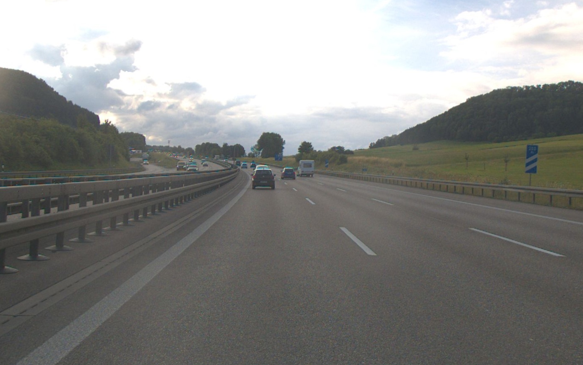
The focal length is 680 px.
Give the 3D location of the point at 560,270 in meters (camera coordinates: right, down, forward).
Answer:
(4.38, 1.37, 11.09)

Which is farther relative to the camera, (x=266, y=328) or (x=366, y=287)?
(x=366, y=287)

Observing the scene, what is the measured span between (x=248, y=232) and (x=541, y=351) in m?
11.9

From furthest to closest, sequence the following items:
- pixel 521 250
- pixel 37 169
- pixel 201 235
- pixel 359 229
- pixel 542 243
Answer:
1. pixel 37 169
2. pixel 359 229
3. pixel 201 235
4. pixel 542 243
5. pixel 521 250

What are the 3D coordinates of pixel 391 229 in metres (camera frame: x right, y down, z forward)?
(2.77, 1.23, 18.78)

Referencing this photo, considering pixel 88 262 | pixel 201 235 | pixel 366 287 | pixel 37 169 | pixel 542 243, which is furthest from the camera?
pixel 37 169

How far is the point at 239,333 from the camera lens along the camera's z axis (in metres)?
6.66

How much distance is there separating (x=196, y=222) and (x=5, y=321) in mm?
13494

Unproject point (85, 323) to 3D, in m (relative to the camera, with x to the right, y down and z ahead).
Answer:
(-2.09, 1.36, 6.95)

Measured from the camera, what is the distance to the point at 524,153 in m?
36.8

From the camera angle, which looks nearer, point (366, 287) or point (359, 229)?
point (366, 287)

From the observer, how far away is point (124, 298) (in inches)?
329

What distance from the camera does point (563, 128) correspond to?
3647cm

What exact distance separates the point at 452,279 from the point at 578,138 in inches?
1160

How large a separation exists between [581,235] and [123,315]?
43.6ft

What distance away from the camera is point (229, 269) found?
10.8m

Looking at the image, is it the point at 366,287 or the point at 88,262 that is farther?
the point at 88,262

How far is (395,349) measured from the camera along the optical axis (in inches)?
240

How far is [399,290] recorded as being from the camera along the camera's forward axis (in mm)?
9182

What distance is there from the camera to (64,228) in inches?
428

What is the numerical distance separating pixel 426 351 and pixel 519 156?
110 ft

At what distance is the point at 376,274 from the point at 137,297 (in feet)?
12.6

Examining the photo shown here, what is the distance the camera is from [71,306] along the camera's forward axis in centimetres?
774
